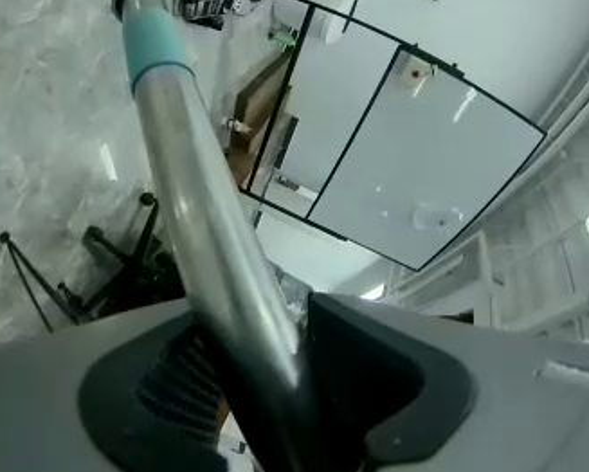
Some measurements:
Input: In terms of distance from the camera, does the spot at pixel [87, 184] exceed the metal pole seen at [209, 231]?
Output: yes
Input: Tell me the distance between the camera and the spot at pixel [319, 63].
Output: 2.27 m
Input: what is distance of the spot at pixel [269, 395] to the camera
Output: 0.09 m
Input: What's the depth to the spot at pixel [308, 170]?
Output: 3.48 m
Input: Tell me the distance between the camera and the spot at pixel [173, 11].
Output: 0.68 m
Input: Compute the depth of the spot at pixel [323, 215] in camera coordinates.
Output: 1.81 m
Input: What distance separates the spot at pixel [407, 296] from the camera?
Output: 3.63 m
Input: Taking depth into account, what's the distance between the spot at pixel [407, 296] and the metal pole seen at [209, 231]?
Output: 3.94 m
